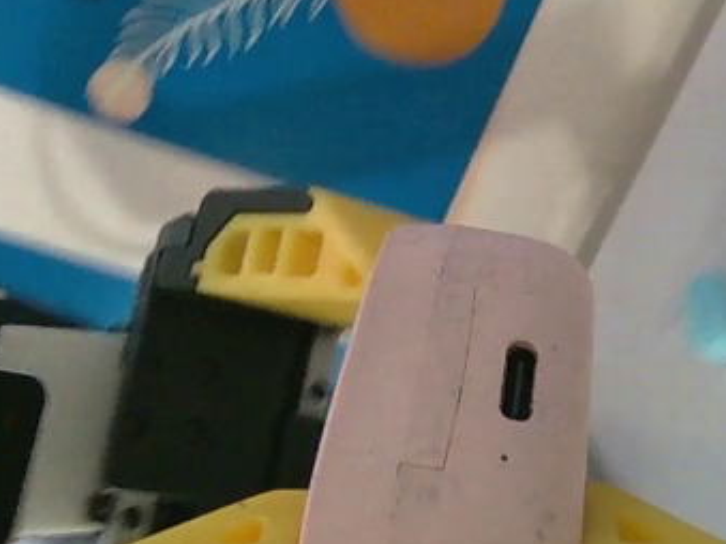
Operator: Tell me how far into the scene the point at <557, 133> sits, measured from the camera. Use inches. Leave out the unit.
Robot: 29.8
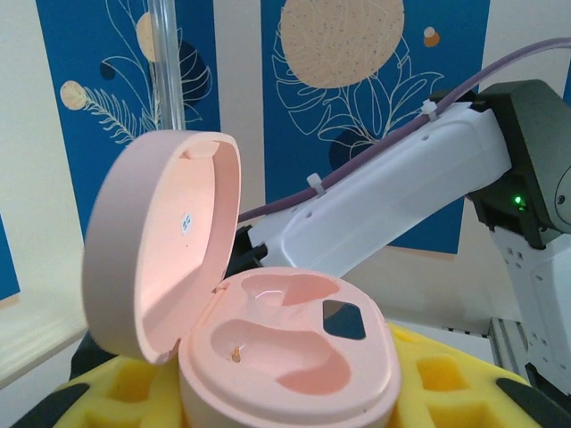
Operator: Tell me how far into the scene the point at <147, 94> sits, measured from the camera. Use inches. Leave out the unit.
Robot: 30.9
